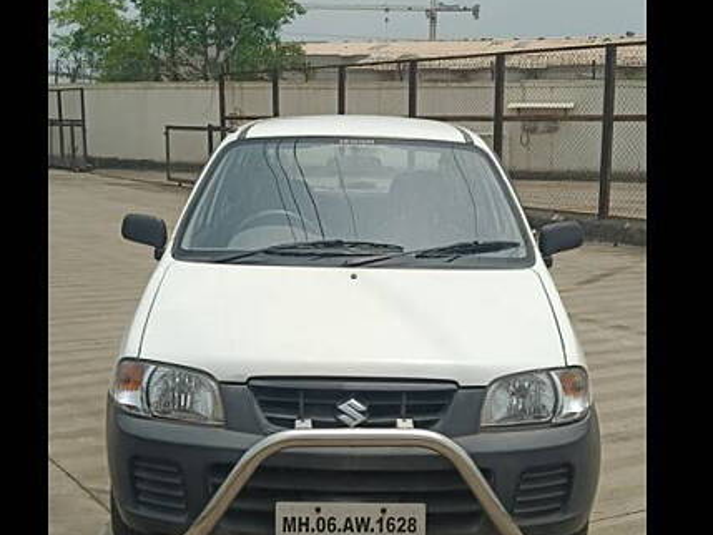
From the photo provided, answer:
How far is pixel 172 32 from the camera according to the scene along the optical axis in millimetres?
38037

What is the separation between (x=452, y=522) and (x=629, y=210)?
1254 cm

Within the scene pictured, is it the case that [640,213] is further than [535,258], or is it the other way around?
[640,213]

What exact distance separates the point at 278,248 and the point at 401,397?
1.10 m

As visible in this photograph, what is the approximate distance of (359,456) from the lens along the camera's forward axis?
3206 millimetres

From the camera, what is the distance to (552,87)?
22639 millimetres

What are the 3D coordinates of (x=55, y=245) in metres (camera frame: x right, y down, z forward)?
(-4.13, -0.31, 14.09)

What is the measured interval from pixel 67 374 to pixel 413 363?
4077 millimetres

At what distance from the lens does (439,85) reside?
921 inches

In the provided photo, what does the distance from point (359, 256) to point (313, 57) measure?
4964cm

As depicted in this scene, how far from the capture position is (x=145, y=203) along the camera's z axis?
19824 mm

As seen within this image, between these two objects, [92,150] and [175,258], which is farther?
[92,150]

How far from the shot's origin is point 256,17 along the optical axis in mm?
37925

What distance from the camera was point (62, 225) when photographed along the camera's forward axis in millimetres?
16472

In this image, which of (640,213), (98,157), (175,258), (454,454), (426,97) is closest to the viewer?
(454,454)

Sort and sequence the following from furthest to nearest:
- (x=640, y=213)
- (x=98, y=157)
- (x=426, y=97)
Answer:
(x=98, y=157) → (x=426, y=97) → (x=640, y=213)

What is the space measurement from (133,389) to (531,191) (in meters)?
16.6

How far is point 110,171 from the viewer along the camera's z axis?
94.9 feet

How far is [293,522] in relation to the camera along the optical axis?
3.27 m

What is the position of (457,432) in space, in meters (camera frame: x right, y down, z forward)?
(0.33, 0.54, 3.32)

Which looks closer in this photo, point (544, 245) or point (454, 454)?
point (454, 454)

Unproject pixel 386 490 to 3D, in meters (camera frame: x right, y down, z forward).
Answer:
(0.10, 0.71, 3.27)

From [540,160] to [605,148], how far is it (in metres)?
8.28
